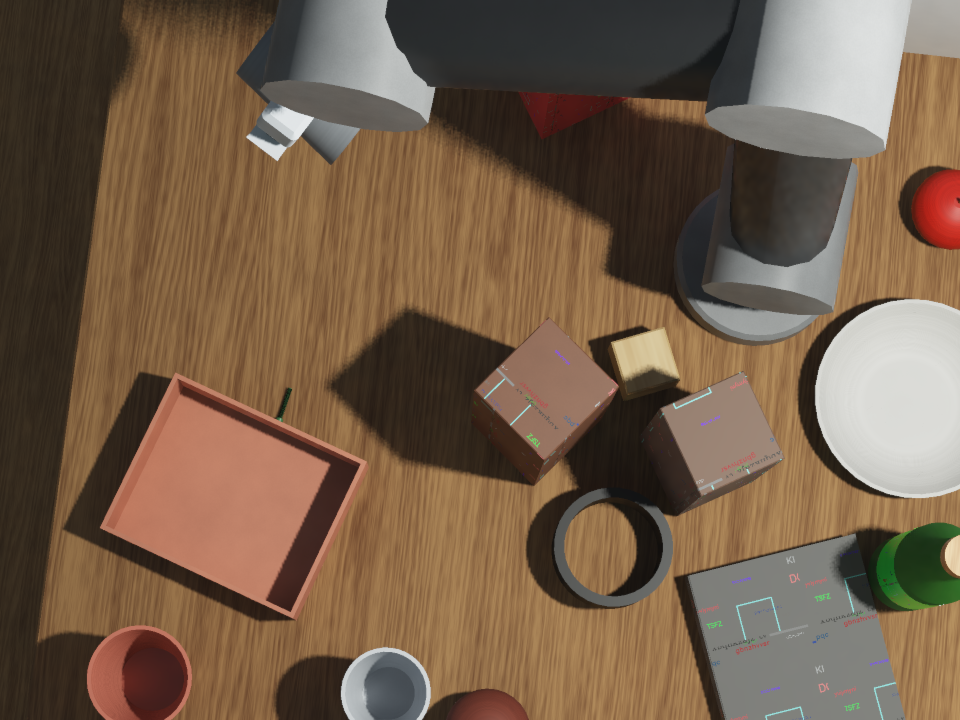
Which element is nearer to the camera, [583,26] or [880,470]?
[583,26]

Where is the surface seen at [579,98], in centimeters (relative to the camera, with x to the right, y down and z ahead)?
(7.7, -20.2, 193.1)

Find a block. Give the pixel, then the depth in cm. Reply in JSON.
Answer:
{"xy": [643, 364], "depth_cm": 194.8}

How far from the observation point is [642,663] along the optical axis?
6.431 feet

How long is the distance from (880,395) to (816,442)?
6.3 centimetres

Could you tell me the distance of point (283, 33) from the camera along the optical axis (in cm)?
142.1

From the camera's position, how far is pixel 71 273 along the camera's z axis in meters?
2.79

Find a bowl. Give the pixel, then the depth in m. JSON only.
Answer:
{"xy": [895, 398], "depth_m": 1.987}

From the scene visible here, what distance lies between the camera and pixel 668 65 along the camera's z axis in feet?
4.43

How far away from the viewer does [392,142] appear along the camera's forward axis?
201.4cm

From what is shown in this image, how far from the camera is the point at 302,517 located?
6.460 feet

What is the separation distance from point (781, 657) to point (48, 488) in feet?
3.57

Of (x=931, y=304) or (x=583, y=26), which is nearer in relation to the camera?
(x=583, y=26)

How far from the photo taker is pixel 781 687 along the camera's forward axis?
6.338 feet

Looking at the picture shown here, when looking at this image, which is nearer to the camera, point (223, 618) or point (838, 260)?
point (838, 260)

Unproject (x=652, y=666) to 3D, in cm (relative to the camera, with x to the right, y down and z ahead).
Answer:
(13.5, 24.0, 196.0)

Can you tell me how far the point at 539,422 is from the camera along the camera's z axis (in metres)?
1.77

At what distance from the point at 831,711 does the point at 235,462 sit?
50.3 cm

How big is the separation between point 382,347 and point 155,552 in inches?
9.59
